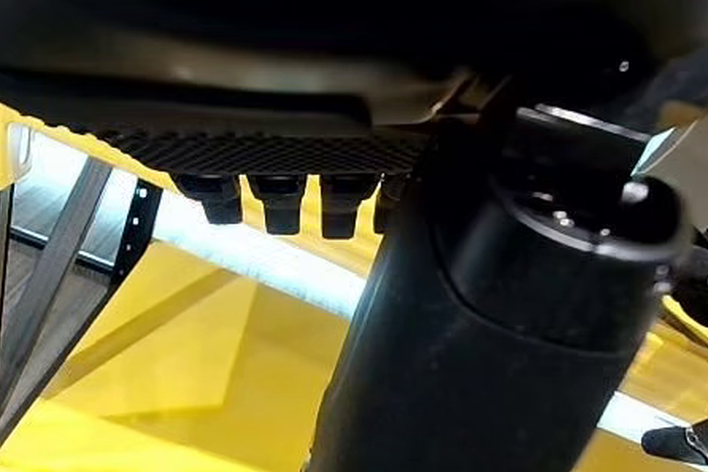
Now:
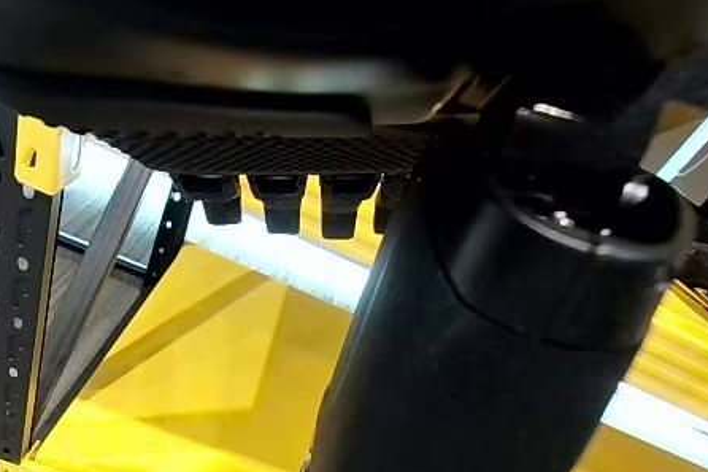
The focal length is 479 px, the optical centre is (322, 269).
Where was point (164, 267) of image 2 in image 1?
[131, 265]
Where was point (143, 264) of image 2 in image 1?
[110, 261]
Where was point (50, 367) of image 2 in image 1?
[8, 367]
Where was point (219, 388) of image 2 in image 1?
[188, 385]
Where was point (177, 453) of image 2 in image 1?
[143, 451]
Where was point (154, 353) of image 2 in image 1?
[121, 351]
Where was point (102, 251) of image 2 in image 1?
[62, 247]
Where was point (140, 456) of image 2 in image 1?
[105, 456]
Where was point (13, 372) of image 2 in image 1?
out of view
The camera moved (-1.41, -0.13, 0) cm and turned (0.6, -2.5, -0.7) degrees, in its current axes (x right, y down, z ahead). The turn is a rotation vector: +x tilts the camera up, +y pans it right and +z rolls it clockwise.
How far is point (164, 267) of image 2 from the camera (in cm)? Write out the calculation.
Same point in image 1: (131, 265)
Lens distortion: small
Without the rotation = (131, 265) rotated by (-0.6, 2.5, 0.7) degrees = (155, 268)
Parallax in x = 155 - 164 = -9 px, too small to triangulate
Depth: about 88.5 cm
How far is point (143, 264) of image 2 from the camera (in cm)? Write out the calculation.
Same point in image 1: (110, 261)
Lens distortion: small
Without the rotation = (110, 261) rotated by (-0.6, 2.5, 0.7) degrees = (135, 264)
Parallax in x = 135 - 143 = -8 px, too small to triangulate
Depth: about 101.2 cm
